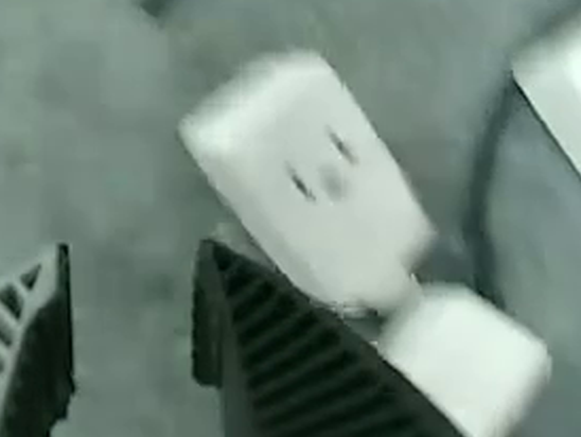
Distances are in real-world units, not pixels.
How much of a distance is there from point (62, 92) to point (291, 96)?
2.14 inches

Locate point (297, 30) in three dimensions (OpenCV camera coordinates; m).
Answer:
(0.002, -0.045, 0.228)

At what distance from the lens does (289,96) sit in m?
0.19

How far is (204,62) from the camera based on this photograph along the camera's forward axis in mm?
221

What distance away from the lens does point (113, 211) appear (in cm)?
20.8

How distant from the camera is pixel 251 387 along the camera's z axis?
0.10m

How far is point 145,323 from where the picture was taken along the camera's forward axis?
20.4 cm

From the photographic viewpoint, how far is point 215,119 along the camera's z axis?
0.633 feet

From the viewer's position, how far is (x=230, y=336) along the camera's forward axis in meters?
0.11

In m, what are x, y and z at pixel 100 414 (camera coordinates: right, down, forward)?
(-0.039, 0.040, 0.198)

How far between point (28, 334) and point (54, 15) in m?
0.12

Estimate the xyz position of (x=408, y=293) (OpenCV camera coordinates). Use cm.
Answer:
(2.4, 1.5, 20.7)

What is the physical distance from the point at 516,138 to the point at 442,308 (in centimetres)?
5.9

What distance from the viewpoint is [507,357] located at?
0.627 feet

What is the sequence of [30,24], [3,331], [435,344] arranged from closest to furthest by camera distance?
[3,331] < [435,344] < [30,24]

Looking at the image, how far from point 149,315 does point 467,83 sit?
9.5 centimetres

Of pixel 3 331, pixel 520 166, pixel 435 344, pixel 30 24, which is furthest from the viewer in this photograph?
pixel 520 166

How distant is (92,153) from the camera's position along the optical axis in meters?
0.21

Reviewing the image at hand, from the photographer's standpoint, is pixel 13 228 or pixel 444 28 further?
pixel 444 28

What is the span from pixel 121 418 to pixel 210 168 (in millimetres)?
54

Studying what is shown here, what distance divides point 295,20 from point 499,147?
56 millimetres

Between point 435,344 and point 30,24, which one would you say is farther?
point 30,24
